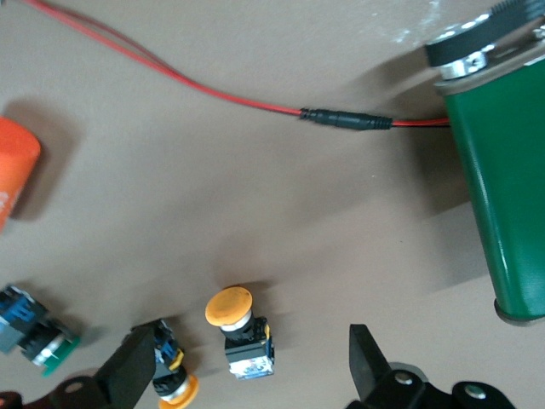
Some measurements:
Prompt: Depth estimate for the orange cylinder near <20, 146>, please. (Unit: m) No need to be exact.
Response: Approximately 0.21m.

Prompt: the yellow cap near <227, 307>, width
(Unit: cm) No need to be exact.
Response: 4cm

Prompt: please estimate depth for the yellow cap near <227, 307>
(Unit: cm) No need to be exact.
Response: 26cm.

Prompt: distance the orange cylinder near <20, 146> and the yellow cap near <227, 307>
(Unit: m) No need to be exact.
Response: 0.18m or so.

